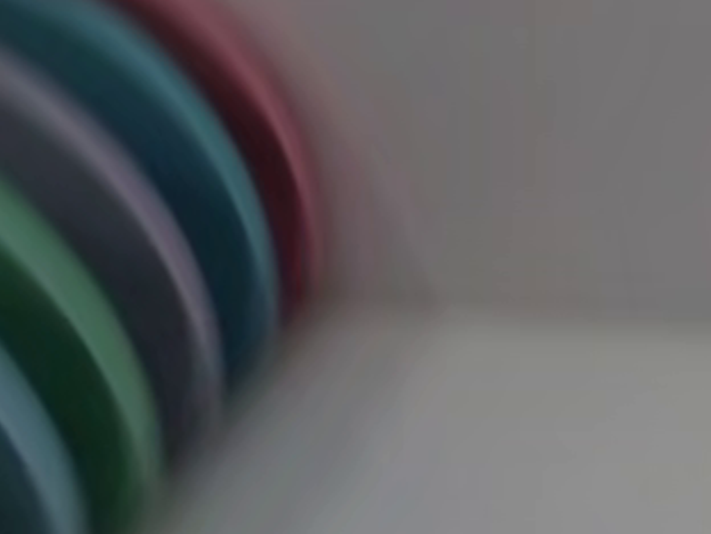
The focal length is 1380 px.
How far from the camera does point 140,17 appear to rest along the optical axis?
460mm

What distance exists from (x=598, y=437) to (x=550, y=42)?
0.421ft

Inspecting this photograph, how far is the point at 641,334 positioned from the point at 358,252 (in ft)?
0.347

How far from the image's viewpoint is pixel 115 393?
38.2cm

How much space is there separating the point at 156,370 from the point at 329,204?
0.362 ft

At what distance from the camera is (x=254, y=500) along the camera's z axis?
470 millimetres

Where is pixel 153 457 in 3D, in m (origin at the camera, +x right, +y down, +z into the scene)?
(-0.057, 0.055, 0.401)

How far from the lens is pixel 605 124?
1.395 ft

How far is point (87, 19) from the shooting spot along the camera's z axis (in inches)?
17.46

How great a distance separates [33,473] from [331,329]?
18.9 cm

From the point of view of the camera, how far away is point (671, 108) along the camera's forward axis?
0.412 metres

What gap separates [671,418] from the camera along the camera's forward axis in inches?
17.35

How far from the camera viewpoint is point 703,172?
16.60 inches

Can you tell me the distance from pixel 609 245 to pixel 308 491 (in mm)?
130

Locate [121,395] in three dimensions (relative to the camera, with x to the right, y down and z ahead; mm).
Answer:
(-64, 35, 384)

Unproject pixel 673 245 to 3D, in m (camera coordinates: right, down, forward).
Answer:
(0.104, -0.007, 0.444)

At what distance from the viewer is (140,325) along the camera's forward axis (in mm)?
403

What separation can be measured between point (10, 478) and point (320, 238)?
16.1cm
